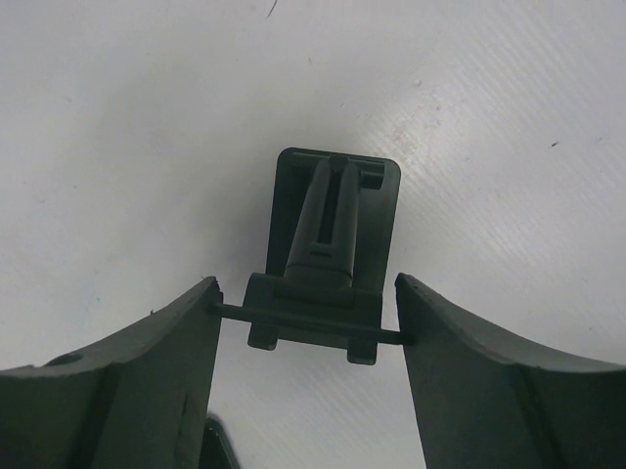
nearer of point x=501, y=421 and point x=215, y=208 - Point x=501, y=421
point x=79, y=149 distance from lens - 230 mm
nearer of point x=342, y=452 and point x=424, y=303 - Point x=424, y=303
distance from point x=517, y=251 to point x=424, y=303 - 142 mm
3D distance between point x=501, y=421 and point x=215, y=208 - 195 mm
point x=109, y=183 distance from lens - 232 mm
